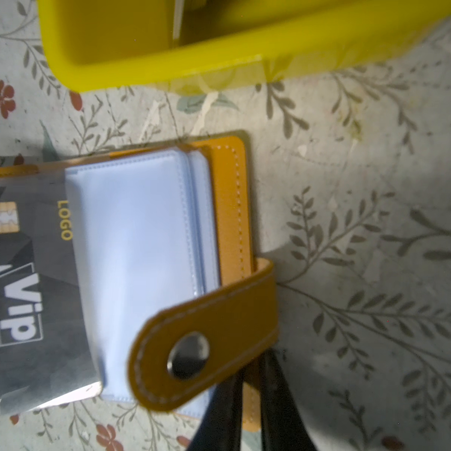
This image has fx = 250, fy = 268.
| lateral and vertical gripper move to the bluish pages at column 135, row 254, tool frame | 4.4 centimeters to the left; 3.3 centimeters up |
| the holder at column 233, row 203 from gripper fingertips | 5.7 centimeters |
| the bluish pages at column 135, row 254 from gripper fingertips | 5.9 centimeters |
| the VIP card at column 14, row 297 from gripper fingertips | 9.6 centimeters |
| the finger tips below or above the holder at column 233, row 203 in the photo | below |
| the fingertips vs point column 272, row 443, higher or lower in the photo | higher |
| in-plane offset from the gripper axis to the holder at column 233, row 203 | 0.6 centimeters to the left; 5.3 centimeters up |
